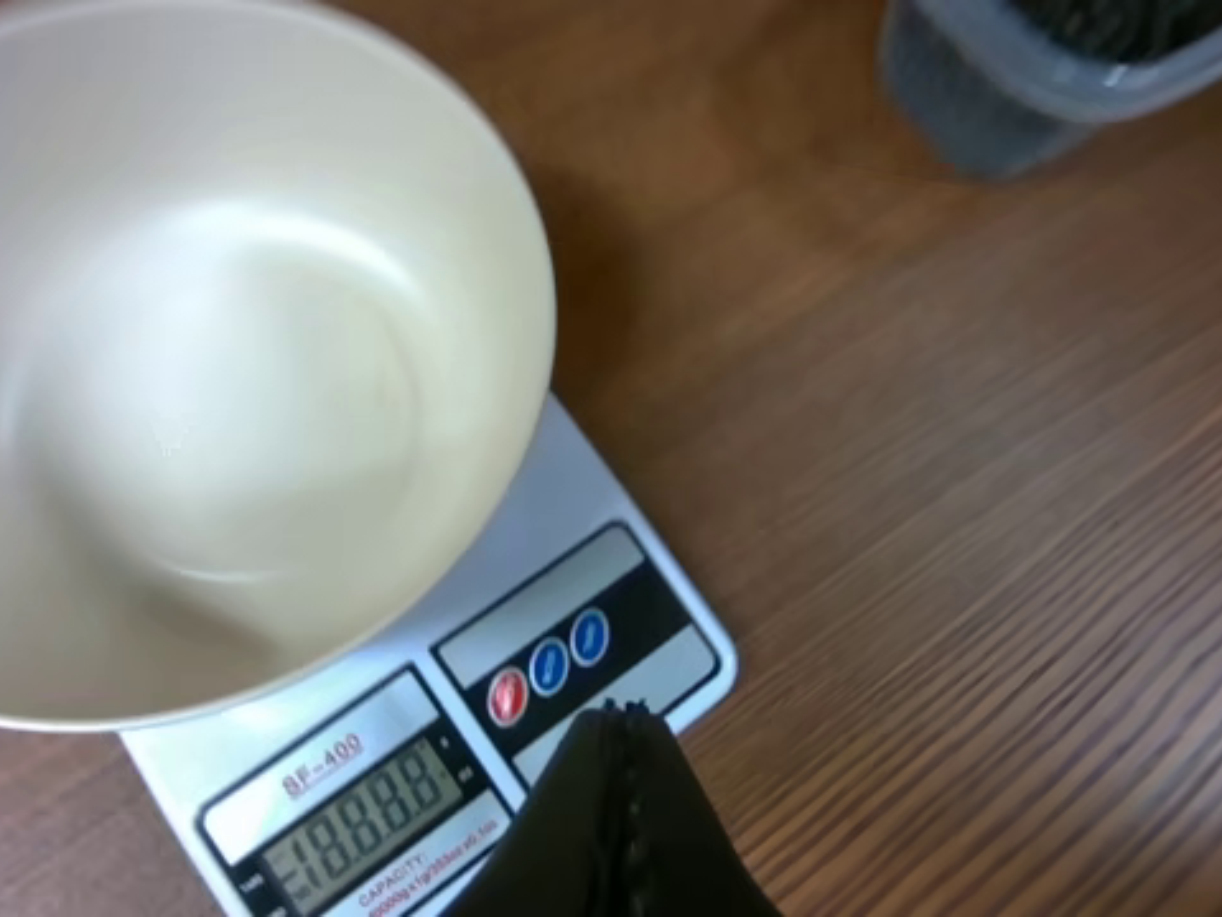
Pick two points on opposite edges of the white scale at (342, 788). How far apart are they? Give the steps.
Physical size ≈ 15.0 cm
Edge pixels: (204, 874), (653, 536)
Size in pixels = √((653 − 204)² + (874 − 536)²) = 562 px
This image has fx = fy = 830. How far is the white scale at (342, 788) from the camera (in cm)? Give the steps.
Depth = focal length × physical size ÷ size in pixels = 830 × 15.0 ÷ 562 = 22.2 cm
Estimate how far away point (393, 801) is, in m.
0.224
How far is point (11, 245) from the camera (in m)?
0.207
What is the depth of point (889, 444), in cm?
29.2
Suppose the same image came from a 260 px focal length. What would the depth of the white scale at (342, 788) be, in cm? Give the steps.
Depth = focal length × physical size ÷ size in pixels = 260 × 15.0 ÷ 562 = 6.9 cm
